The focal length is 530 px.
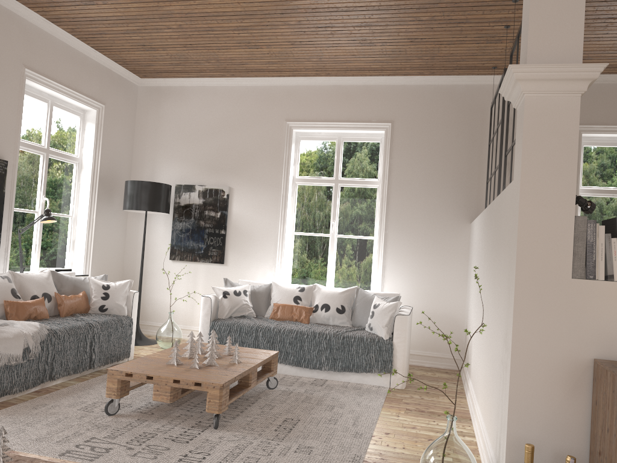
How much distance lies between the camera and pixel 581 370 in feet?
7.48

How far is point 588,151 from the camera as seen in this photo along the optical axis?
560 cm

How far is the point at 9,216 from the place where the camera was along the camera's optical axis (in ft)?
15.6

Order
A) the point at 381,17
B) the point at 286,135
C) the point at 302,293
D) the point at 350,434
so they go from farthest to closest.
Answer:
1. the point at 286,135
2. the point at 302,293
3. the point at 381,17
4. the point at 350,434

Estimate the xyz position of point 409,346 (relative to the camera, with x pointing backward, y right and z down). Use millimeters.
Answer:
(-4983, 941, 1076)

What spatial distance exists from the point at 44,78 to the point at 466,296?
185 inches

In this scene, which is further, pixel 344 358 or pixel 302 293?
pixel 302 293

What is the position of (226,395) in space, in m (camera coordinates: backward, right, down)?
(-3.24, -0.50, 1.00)

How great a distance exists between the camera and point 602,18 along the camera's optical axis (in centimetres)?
418

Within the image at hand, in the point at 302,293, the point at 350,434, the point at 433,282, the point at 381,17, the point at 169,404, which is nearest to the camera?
the point at 350,434

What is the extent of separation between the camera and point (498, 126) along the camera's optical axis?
4.60 m

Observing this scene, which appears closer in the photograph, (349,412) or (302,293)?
(349,412)

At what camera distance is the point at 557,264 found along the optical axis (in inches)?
91.5

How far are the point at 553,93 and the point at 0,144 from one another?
14.3ft

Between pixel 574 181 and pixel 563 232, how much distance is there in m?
0.23

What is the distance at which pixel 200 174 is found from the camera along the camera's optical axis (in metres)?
6.36

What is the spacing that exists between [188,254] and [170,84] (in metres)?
2.09

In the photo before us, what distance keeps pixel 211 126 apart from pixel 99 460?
4402 mm

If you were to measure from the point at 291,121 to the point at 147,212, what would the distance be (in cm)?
196

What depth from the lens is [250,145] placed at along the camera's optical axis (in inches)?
246

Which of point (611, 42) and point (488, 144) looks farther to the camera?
point (488, 144)

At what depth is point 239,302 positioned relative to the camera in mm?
5177

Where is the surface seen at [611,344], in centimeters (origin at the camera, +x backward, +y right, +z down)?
(-226, 128, 48)
